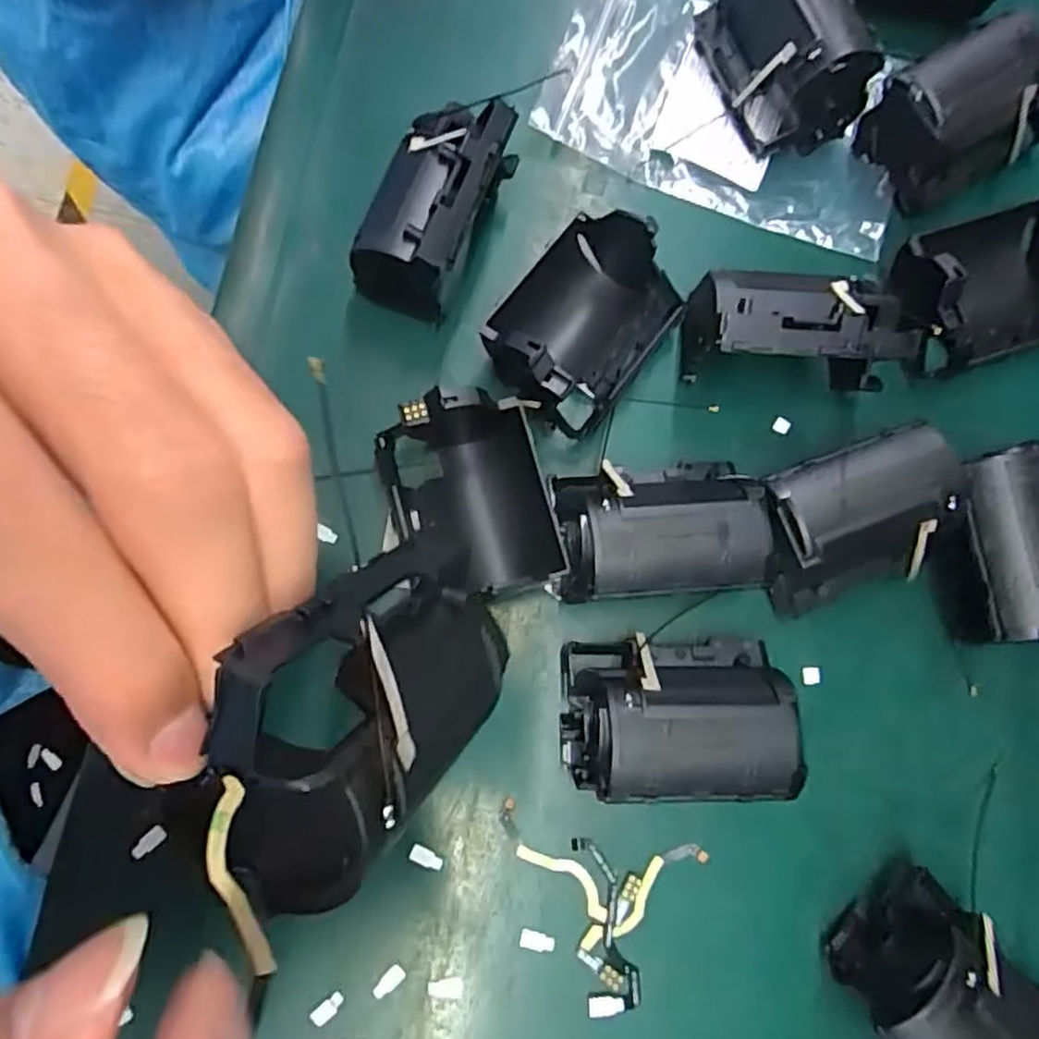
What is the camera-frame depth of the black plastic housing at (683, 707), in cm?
22.9
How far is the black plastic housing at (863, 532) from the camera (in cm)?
24.6
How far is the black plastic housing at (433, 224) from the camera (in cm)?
25.9
